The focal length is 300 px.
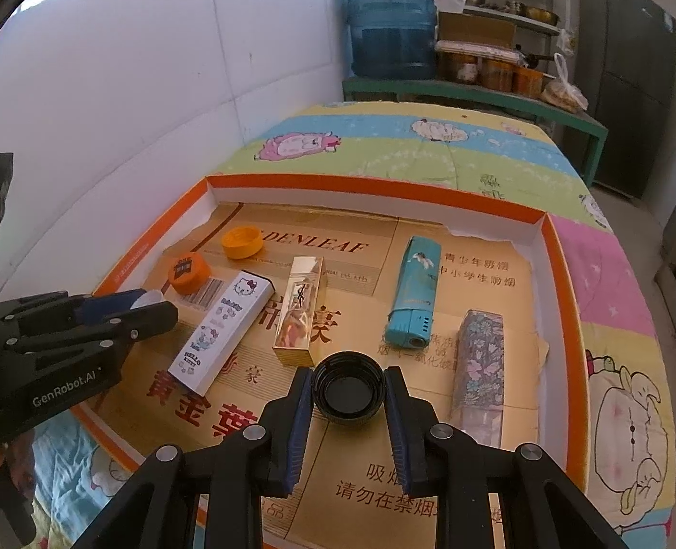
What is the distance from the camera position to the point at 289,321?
14.3 centimetres

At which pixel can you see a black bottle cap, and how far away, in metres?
[349, 395], 0.118 metres

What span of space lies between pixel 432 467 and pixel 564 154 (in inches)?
89.53

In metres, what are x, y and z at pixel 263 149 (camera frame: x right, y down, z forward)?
(-0.106, -0.178, 0.385)

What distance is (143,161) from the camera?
0.883 ft

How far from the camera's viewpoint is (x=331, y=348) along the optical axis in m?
0.150

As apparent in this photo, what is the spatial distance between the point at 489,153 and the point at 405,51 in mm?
602

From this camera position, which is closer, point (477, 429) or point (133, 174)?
point (477, 429)

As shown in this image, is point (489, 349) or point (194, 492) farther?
point (489, 349)

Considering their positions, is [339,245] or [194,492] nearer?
[194,492]

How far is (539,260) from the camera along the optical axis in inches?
6.66

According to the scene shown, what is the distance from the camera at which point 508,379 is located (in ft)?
0.412

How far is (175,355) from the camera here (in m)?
0.157

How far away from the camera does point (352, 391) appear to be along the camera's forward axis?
4.67 inches

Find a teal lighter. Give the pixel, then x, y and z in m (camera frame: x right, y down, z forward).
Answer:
(412, 297), at (0.039, 0.012, 0.152)

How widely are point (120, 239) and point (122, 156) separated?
0.303 feet

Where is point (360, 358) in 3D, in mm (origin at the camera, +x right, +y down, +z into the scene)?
(9, 35, 121)

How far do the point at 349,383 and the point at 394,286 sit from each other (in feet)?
0.241

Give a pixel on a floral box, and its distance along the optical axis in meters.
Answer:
(481, 369), 0.114 meters

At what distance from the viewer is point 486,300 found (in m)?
0.162
